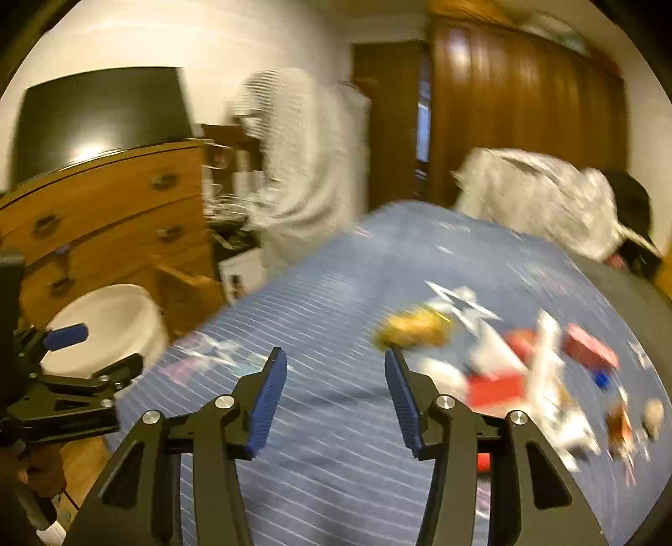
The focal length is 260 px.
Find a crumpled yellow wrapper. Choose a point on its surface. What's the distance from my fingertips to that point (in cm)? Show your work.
Where the fingertips would meet: at (336, 357), depth ≈ 12.9 cm
Crumpled yellow wrapper: at (414, 330), depth ≈ 30.6 cm
Forward = object depth − fingertip depth = 30.6 − 12.9 = 17.7 cm
Right of the fingertips ≈ 9.8 cm
Down from the fingertips ≈ 1.8 cm
Total distance = √(forward² + right² + down²) = √(17.7² + 9.8² + 1.8²) = 20.3 cm
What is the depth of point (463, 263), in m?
0.575
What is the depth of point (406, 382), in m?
0.089
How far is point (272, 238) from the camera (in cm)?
114.4
